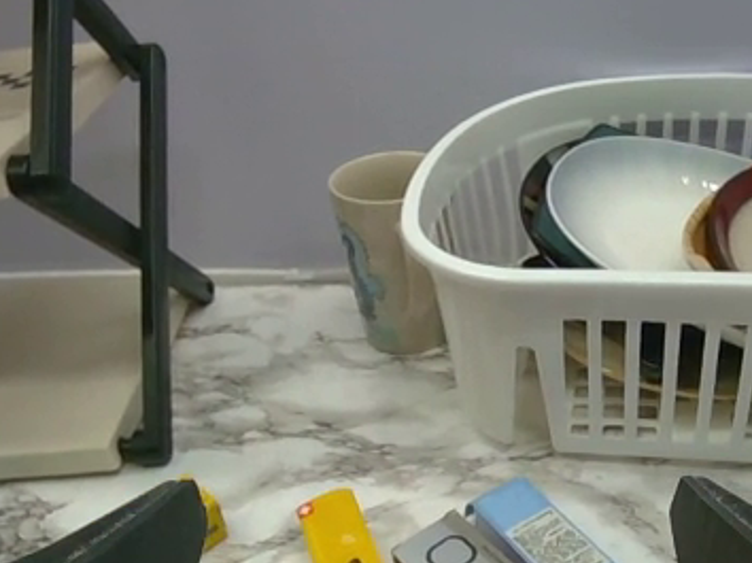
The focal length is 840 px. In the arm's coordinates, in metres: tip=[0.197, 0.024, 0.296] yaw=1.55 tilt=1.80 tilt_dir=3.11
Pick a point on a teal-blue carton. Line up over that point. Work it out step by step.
Teal-blue carton: at (515, 513)
Spot straight below the gripper: below the image
Error right in the image ≈ 0.015 m
Error up in the image ≈ 0.241 m
Image right, in the arm's axes = (cos(yaw), sin(yaw)) = (cos(1.55), sin(1.55)) = (0.021, 1.000)
Image up, in the arm's axes = (-sin(yaw), cos(yaw)) = (-1.000, 0.021)
Move = error right · image right + error up · image up = 0.015 · (0.021, 1.000) + 0.241 · (-1.000, 0.021) = (-0.241, 0.020) m
New position = tip + move = (0.197, 0.024) + (-0.241, 0.020) = (-0.044, 0.044) m
Distance to move = √((-0.241)² + 0.020²) = 0.242 m
Lined up before moving (within 0.02 m)? 0.242 ≥ 0.02, so no
